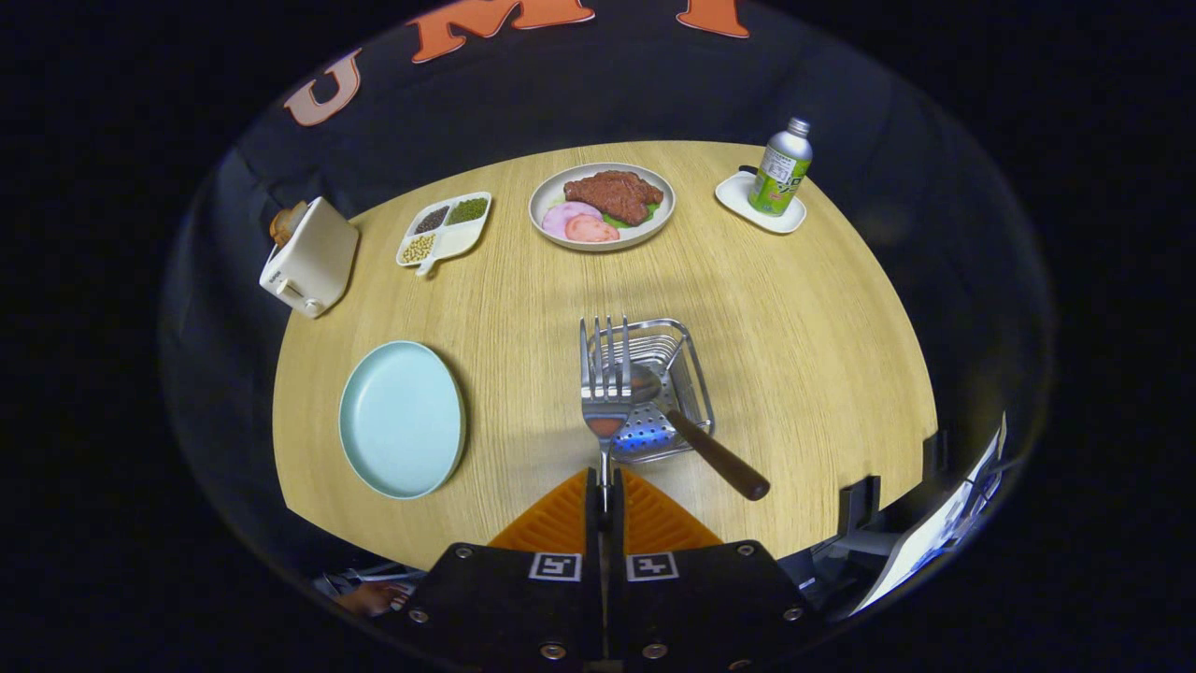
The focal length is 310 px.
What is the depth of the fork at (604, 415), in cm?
16.5
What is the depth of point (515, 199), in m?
0.447
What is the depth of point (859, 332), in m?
0.299
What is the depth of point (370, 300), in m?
0.397
